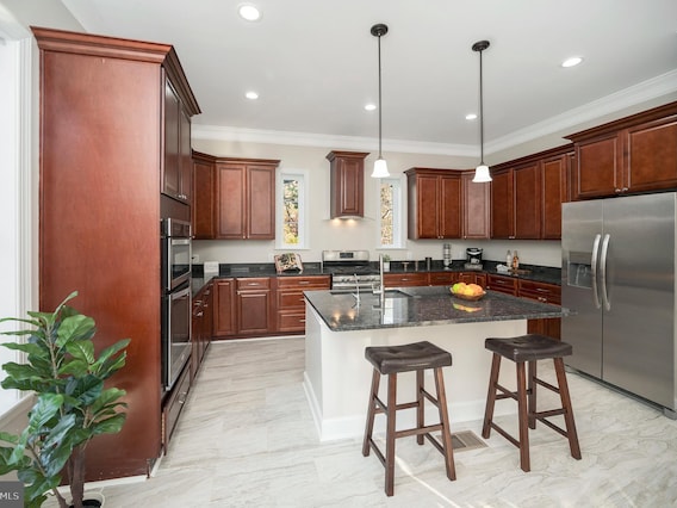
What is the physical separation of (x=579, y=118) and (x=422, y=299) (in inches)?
136

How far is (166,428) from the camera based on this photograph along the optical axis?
192 centimetres

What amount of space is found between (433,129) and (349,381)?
3.93 m

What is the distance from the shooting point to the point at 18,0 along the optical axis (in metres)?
1.51

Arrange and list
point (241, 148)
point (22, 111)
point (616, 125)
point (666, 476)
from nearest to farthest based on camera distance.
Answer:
point (22, 111), point (666, 476), point (616, 125), point (241, 148)

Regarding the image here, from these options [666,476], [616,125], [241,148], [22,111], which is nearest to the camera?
[22,111]

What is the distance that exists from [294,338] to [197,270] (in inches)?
65.8

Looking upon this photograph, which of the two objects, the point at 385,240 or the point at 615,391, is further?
the point at 385,240

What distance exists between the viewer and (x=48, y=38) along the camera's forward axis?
1.57 meters

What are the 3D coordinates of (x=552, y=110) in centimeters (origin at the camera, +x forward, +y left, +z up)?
(416, -265, 179)

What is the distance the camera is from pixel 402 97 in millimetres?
3666

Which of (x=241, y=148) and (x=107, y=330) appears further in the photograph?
(x=241, y=148)

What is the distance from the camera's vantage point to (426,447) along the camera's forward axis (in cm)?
218

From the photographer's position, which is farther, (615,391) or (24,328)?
(615,391)

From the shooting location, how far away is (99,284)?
66.7 inches

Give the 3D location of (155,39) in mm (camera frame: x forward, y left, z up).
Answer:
(2528, 1481, 1726)

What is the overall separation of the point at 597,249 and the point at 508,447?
202cm

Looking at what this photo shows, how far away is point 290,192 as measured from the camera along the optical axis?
5015mm

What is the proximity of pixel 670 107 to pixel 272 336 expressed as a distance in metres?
4.59

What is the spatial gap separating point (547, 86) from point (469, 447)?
11.7ft

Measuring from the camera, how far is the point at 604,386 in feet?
10.3

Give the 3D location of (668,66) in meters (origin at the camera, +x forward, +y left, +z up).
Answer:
(3.14, -3.04, 1.74)

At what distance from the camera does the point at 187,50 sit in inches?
105
